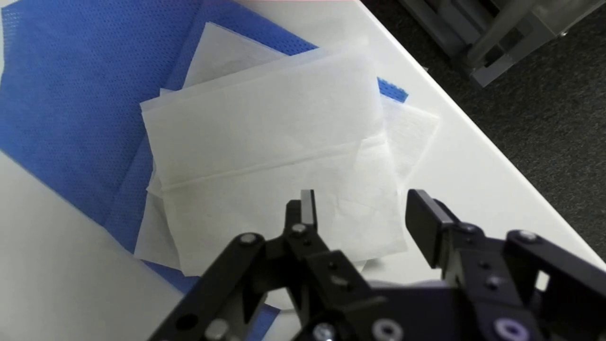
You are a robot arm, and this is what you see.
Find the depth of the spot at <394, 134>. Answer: ~242 millimeters.
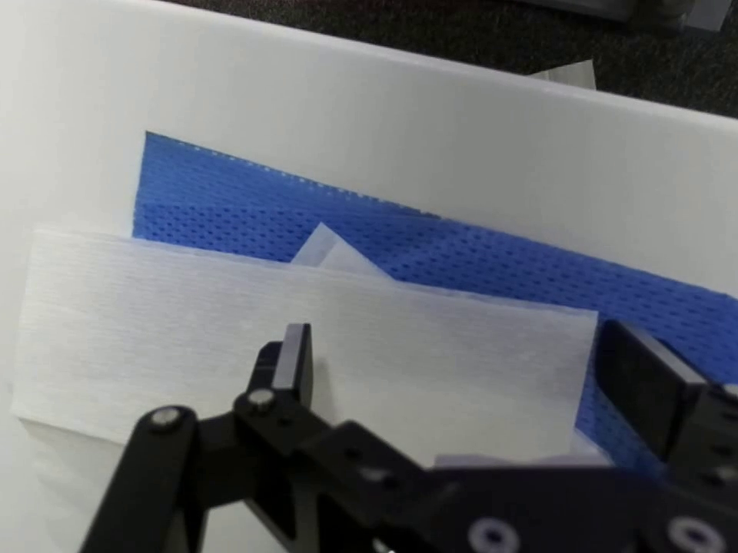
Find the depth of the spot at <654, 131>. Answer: ~149 millimeters.
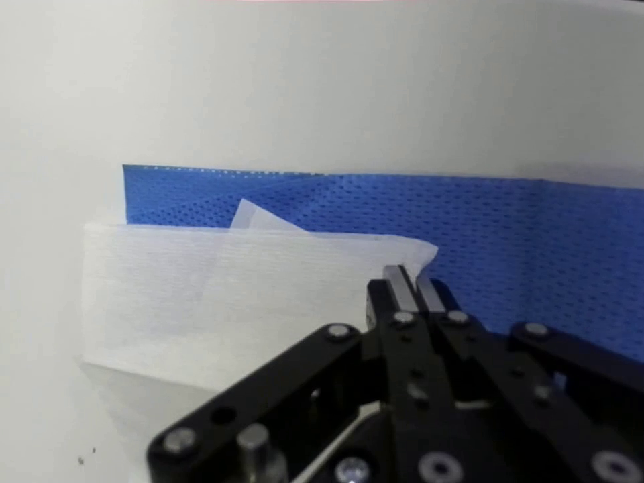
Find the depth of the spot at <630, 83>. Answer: ~147 millimeters.
